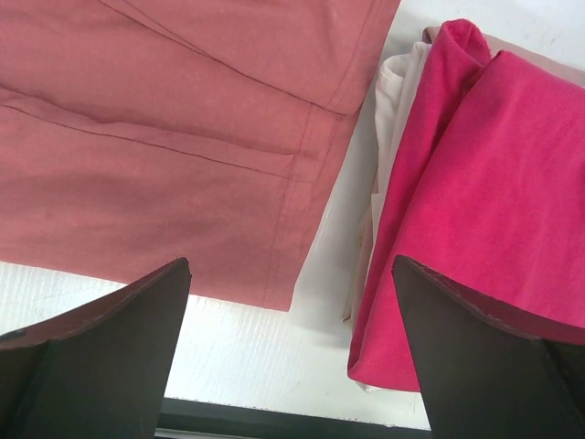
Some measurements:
Q1. Next: point (240, 164) or point (419, 335), which is closer to the camera?
A1. point (419, 335)

Q2. Compare point (454, 36) with point (275, 190): which one is closer to the camera?
A2. point (454, 36)

Q3. Along the viewing direction, how far away is point (315, 29) (meters)? No need to be exact.
A3. approx. 0.25 m

Q4. What is the direct line distance between point (419, 335) and point (275, 190) (meters)? No need to be exact.
A4. approx. 0.16 m

Q5. I want the one farther from the camera, point (213, 204) or point (474, 125).
A5. point (213, 204)

